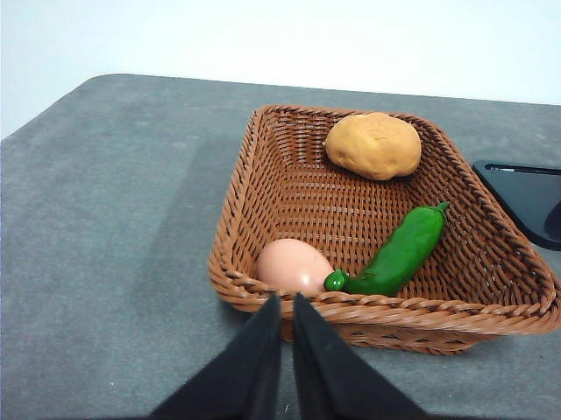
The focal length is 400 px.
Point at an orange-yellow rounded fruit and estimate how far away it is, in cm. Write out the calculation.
Position in the image: (374, 144)
Edge pixels: (331, 129), (418, 161)
Size in the image = sqrt((418 - 331)^2 + (161 - 129)^2) = 93 px
Real size ≈ 9.0 cm
Distance = focal length * real size / size in the image = 400 * 9.0 / 93 = 38.7 cm
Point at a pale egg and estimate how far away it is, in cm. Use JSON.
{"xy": [291, 266], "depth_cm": 24.0}
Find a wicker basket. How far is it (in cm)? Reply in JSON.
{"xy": [484, 286], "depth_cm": 26.0}
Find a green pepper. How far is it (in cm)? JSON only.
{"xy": [412, 242], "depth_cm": 28.2}
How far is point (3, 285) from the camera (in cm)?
27.2
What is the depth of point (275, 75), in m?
0.708
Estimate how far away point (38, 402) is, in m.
0.207
